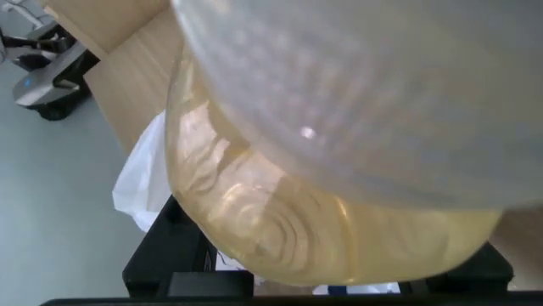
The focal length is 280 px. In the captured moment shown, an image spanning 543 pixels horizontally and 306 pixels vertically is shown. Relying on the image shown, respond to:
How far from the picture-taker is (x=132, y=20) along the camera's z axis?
487 millimetres

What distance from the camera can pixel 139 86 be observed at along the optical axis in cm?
41.8

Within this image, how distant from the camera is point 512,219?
0.212 metres

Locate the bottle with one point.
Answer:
(339, 153)
